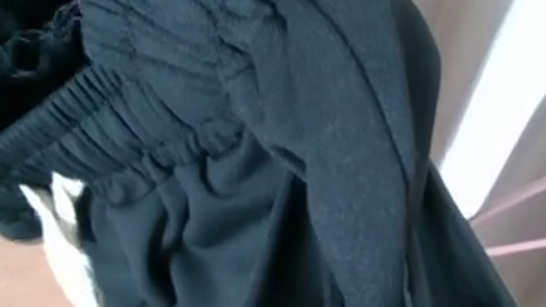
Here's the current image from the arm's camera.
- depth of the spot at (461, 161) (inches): 34.2
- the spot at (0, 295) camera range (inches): 49.1
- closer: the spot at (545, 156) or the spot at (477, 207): spot at (545, 156)
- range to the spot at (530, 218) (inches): 31.5
